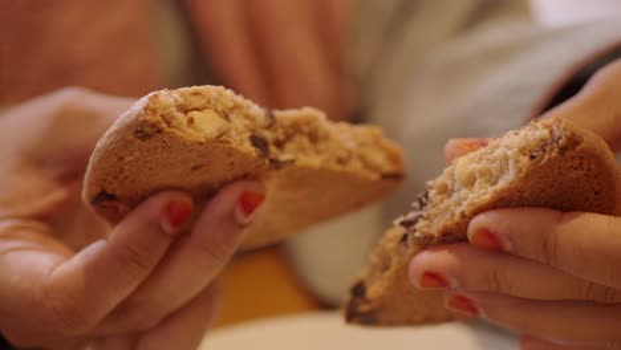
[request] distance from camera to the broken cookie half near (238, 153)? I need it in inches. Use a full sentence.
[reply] The estimated depth of the broken cookie half near (238, 153) from the camera is 8.7 in.
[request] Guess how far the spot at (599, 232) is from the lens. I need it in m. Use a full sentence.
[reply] From the viewpoint of this photo, the spot at (599, 232) is 0.203 m away.
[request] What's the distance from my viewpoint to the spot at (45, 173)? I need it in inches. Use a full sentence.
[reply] The depth of the spot at (45, 173) is 10.4 in.
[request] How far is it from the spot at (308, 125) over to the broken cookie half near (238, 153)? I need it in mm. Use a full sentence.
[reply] From the spot at (308, 125) to the broken cookie half near (238, 153) it is 27 mm.
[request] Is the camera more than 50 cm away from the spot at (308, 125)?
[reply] no
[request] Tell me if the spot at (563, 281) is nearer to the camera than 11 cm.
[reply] no
